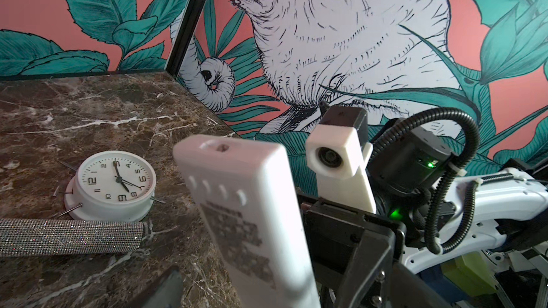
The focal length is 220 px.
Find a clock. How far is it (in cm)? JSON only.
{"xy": [113, 182], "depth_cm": 33.9}
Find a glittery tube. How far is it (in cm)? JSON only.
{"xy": [58, 235], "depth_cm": 26.3}
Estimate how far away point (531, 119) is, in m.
0.531
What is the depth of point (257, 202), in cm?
7.8
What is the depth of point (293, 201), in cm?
8.6
